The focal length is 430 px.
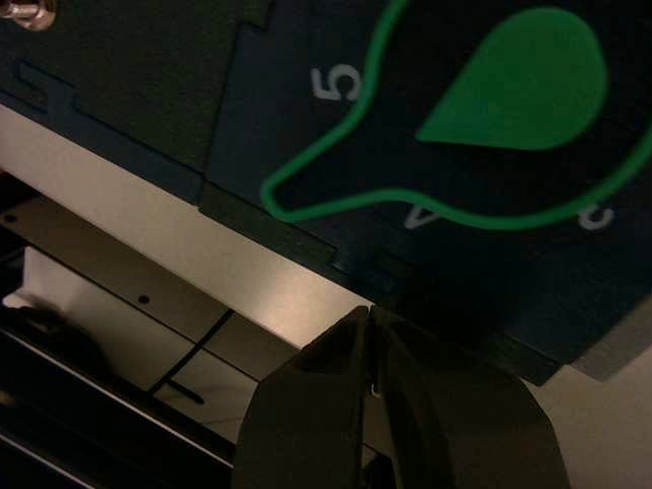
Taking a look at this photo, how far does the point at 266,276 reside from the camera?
0.243 metres

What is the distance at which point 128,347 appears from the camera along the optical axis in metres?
0.480

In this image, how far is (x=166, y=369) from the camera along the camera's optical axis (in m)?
0.479

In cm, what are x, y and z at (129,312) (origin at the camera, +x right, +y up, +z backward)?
(-20.1, -7.0, -45.4)

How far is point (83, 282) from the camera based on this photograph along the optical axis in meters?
0.454

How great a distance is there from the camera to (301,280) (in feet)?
0.771

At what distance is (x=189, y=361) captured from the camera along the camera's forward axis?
0.463m

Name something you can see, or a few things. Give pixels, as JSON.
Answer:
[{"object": "green dial", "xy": [512, 98]}]

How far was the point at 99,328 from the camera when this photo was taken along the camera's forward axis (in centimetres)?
48.1

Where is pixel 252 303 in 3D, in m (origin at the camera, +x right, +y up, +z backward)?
(-0.043, -0.035, -0.258)

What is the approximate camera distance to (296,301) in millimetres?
245
